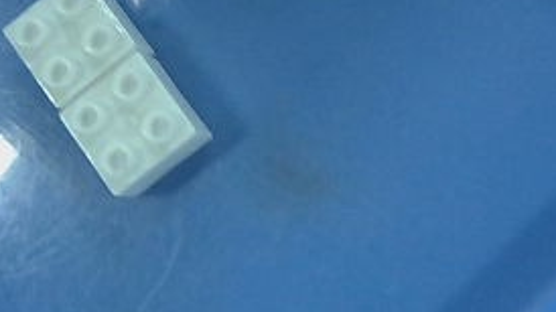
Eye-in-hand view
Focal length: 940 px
Along the camera's viewing axis, the block located at x=132, y=124 is 28 cm out.
The block located at x=132, y=124 is approximately 3 cm in width.
